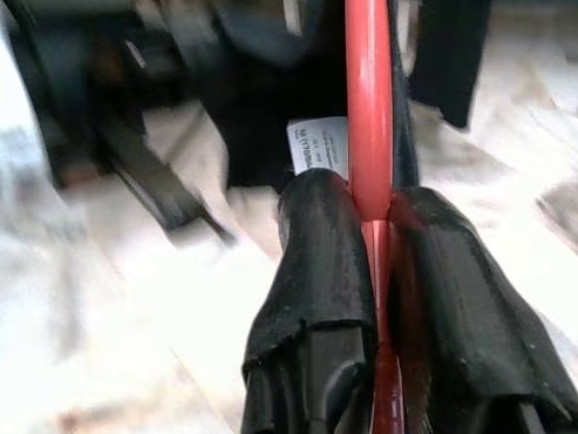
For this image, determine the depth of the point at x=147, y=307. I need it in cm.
104.5 centimeters.

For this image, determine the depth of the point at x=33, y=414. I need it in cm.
90.1 centimeters.

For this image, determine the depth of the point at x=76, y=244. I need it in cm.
120.9 centimeters.

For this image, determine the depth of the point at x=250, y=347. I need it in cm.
6.8 centimeters.

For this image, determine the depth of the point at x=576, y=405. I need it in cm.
6.5 centimeters.

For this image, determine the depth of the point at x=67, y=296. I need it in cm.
109.4 centimeters.

